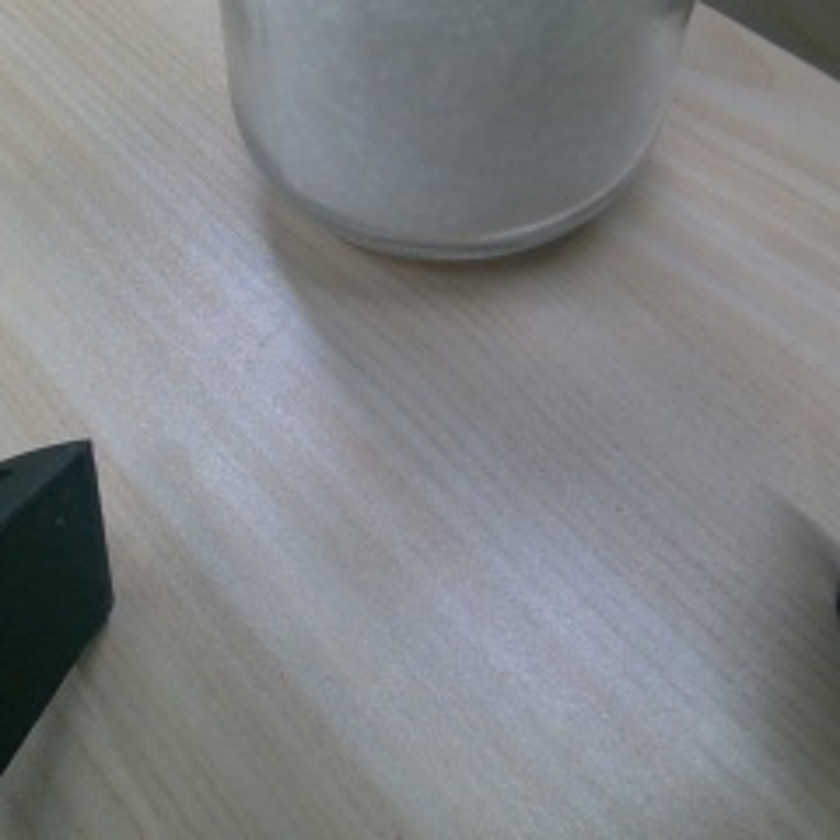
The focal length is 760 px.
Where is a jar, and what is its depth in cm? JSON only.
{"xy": [449, 117], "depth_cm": 12.8}
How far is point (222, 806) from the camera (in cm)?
11.0
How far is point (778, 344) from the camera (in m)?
0.153
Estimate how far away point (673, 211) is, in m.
0.169
